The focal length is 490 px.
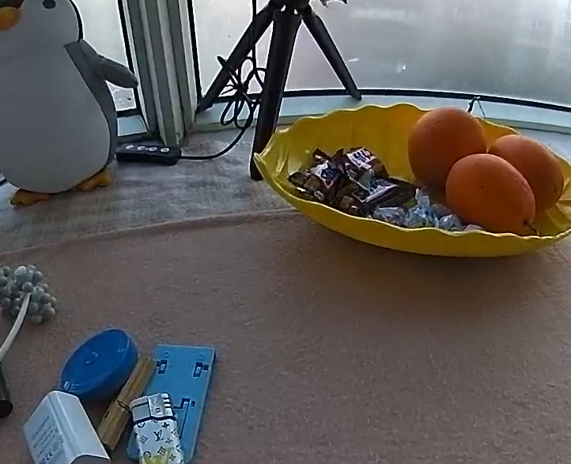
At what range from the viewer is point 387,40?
0.549 m

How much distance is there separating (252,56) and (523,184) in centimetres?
28.0

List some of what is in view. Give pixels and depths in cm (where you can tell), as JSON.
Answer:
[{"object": "ring light tripod", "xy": [288, 45]}, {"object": "white charger", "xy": [64, 440], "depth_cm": 20.1}, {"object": "blue flat holder", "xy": [189, 397], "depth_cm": 25.3}, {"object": "blue round case", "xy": [100, 361], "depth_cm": 25.4}, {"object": "yellow bowl", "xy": [430, 235], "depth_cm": 30.1}]

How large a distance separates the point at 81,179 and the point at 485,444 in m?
0.406

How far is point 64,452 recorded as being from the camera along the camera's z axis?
197 mm

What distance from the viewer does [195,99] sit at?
1.747ft

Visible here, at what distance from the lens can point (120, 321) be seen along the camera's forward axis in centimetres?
30.8

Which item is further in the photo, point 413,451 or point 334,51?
point 334,51

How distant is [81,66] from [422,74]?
1.295 feet

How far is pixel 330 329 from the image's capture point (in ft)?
0.997

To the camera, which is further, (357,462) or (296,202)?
(296,202)

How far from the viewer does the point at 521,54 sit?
0.580 meters

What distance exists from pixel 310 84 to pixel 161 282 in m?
0.337

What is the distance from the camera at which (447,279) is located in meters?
0.346

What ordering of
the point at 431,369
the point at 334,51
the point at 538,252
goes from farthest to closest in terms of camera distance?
the point at 334,51 → the point at 538,252 → the point at 431,369

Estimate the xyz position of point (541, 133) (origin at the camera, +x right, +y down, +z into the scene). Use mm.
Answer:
(345, -154, 599)

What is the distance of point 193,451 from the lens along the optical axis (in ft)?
0.749

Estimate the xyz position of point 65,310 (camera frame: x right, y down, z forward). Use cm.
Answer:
(-15.4, 5.0, 31.7)
